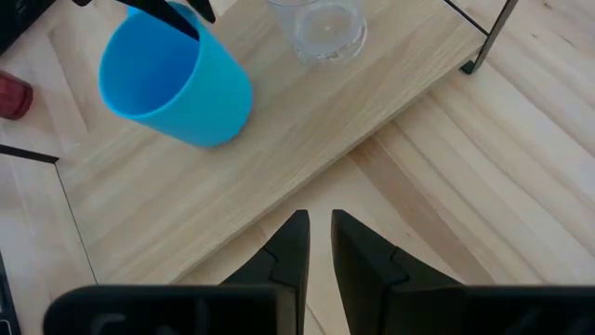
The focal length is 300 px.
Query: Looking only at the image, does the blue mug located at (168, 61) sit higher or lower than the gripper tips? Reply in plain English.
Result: In the image, the blue mug located at (168, 61) appears higher than the gripper tips.
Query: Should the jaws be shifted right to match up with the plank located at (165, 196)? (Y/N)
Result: N
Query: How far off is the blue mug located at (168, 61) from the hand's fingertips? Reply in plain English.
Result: The blue mug located at (168, 61) sits 20.1 centimeters from the gripper's fingertips.
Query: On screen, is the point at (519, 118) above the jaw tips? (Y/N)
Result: Y.
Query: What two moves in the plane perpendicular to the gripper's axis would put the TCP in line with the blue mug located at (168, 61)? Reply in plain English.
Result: To center the blue mug located at (168, 61) on the tool axis, the gripper moves 11.3 centimeters left and 5.2 centimeters up.
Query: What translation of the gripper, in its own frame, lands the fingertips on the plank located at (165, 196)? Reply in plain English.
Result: The TCP reaches the plank located at (165, 196) after a tool-frame translation of 13.7 centimeters left, 7.0 centimeters down and 16.6 centimeters forward.
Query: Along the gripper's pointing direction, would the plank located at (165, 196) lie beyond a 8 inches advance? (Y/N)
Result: N
